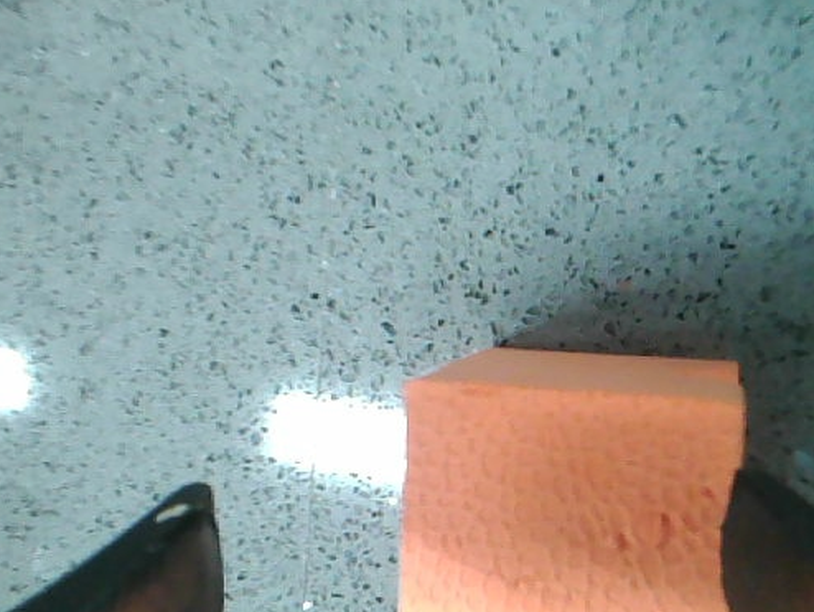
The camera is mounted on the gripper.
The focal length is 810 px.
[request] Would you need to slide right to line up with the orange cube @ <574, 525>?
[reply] Yes
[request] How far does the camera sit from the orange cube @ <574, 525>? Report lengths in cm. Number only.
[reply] 13.8
